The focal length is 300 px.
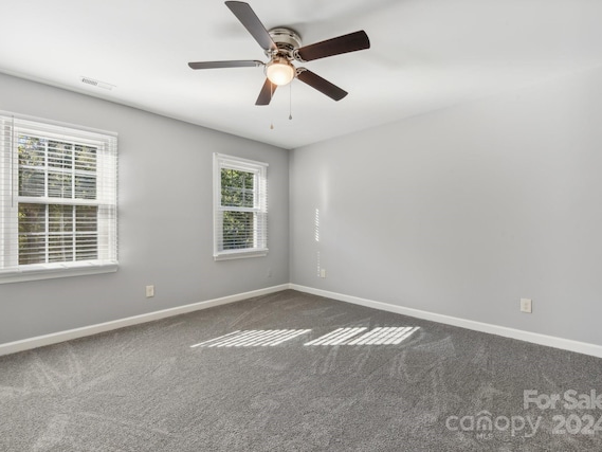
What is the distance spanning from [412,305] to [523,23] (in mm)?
2796

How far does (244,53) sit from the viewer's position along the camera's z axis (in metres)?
2.29

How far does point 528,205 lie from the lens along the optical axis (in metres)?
2.85

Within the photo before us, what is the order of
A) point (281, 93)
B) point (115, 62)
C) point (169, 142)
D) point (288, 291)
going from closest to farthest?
1. point (115, 62)
2. point (281, 93)
3. point (169, 142)
4. point (288, 291)

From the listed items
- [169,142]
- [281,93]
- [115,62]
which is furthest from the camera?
[169,142]

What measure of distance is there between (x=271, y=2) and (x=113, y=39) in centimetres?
117

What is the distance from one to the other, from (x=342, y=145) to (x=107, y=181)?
2.94 metres

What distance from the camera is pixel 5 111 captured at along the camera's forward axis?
2489 mm

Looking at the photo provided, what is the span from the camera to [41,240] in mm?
2699

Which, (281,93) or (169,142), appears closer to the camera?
(281,93)

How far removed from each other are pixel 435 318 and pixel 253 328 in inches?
79.8

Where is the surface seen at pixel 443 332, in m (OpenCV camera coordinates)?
(1.44, 1.08, 3.09)

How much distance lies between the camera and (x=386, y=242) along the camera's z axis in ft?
12.7

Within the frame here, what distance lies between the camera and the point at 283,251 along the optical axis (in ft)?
16.2

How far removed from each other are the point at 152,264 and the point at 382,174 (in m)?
2.98

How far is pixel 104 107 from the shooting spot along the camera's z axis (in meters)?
3.06

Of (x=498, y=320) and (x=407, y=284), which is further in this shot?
(x=407, y=284)

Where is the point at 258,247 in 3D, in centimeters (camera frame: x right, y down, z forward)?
(-64, 32, 461)

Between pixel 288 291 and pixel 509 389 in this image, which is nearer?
pixel 509 389

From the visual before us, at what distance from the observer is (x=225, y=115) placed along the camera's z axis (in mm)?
3518

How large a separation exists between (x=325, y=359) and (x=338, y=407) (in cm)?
64

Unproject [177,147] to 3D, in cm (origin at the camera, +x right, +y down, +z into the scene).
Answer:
(-149, -94, 363)

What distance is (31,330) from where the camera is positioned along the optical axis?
104 inches
